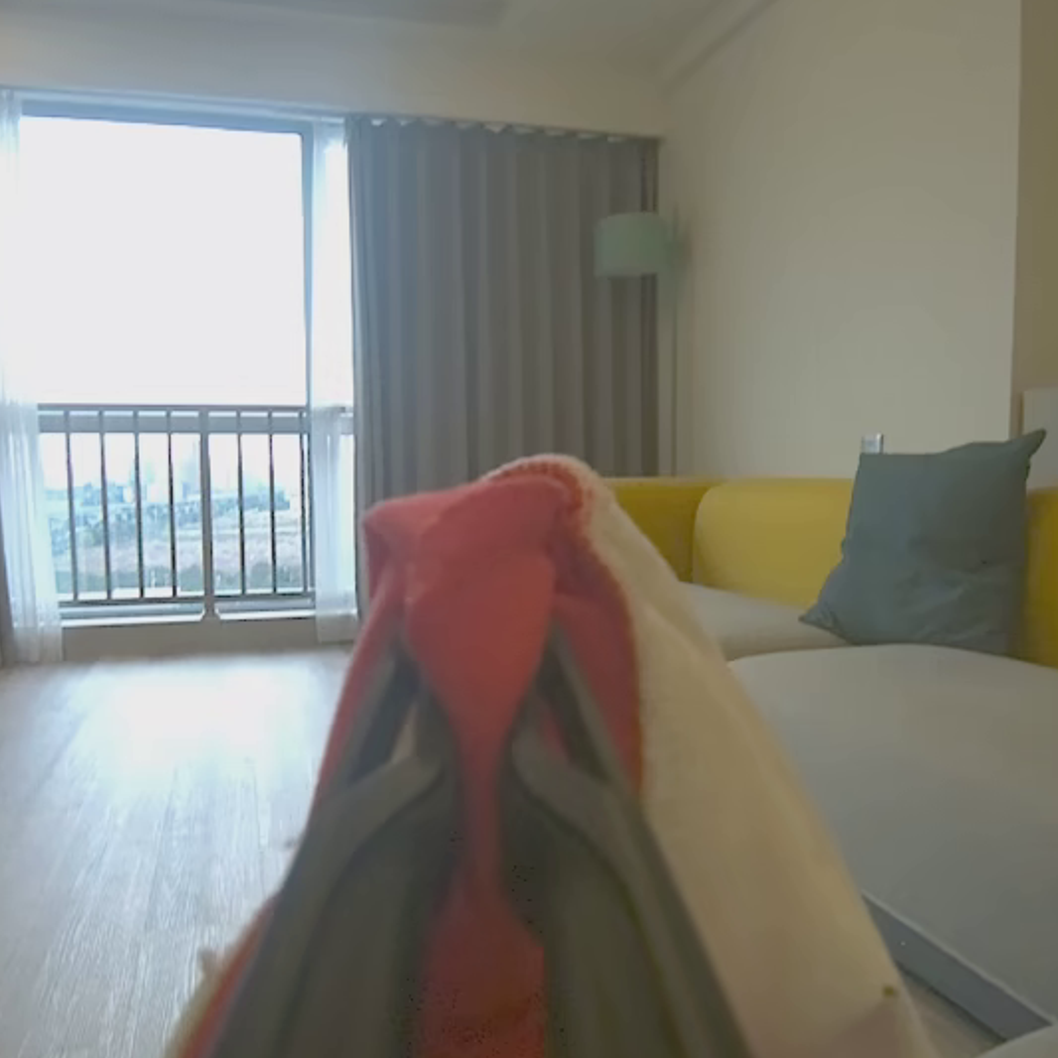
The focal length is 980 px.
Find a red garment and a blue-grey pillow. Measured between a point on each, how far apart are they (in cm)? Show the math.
Red garment: pixel (463, 632), depth ≈ 9.5 cm
Blue-grey pillow: pixel (922, 586), depth ≈ 181.4 cm
Gap across the image ≈ 79.2 cm
Depth gap = 181.4 - 9.5 = 171.9 cm
Total distance = sqrt(gap across the image^2 + depth gap^2) = sqrt(79.2^2 + 171.9^2) = 189.3 cm
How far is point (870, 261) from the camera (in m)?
2.61
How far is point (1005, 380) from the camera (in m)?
2.19
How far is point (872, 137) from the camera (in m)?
2.57
